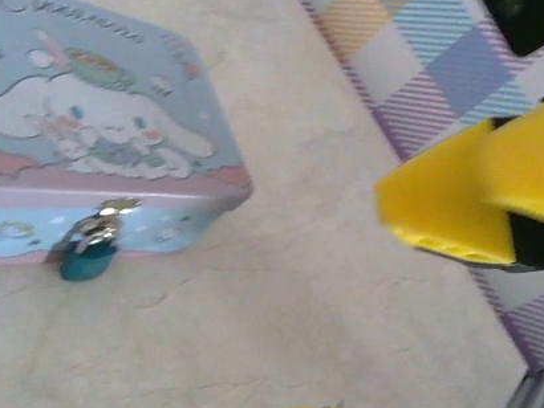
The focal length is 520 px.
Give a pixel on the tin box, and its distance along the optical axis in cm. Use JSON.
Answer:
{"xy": [47, 149], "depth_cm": 23.9}

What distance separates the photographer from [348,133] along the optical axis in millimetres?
631

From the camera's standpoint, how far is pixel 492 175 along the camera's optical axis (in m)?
0.125

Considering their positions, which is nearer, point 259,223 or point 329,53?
point 259,223

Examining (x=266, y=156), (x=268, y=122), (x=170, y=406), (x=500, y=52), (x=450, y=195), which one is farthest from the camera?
(x=500, y=52)

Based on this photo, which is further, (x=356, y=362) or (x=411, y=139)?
(x=411, y=139)

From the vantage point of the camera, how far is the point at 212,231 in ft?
1.270

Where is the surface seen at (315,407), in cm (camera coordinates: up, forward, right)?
(-14.3, 35.5, 3.0)

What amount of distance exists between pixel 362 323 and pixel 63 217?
0.910 feet

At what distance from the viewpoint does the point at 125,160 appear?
0.871 feet

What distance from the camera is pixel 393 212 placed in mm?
180

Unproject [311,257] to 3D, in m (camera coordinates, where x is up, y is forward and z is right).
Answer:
(-0.047, 0.447, 0.034)

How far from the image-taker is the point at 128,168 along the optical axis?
264 millimetres

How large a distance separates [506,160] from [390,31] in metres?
0.690

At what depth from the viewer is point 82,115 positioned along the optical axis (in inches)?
10.38

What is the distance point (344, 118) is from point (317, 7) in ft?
0.885

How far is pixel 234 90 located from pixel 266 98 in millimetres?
44

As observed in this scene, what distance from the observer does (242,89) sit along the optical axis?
0.524 m
